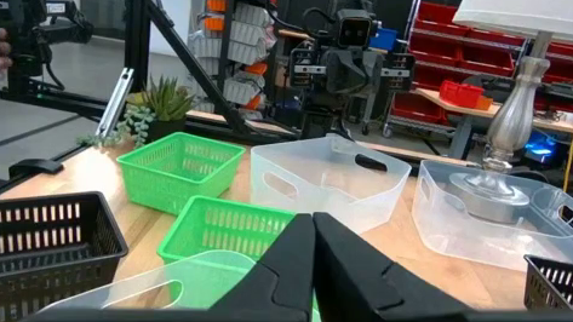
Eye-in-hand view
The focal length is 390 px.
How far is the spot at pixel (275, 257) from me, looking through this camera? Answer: 0.077 meters.
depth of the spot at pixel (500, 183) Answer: 0.630 meters.
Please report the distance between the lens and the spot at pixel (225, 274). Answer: 0.266 meters.
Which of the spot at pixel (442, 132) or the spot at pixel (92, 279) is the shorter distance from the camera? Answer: The spot at pixel (92, 279).
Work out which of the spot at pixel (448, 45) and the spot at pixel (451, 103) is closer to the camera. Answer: The spot at pixel (451, 103).
